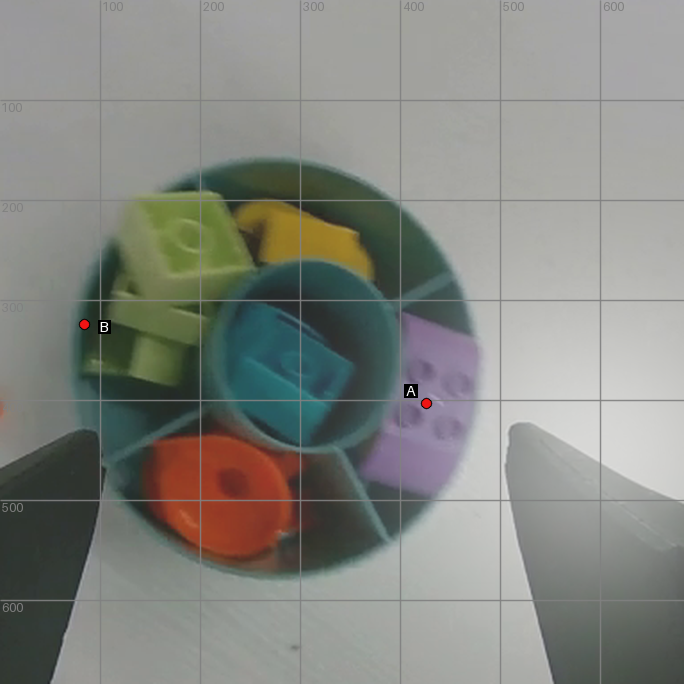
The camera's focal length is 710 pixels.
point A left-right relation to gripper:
right
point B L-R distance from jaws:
3 inches to the left
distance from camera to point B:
9 inches
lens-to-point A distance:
10 inches
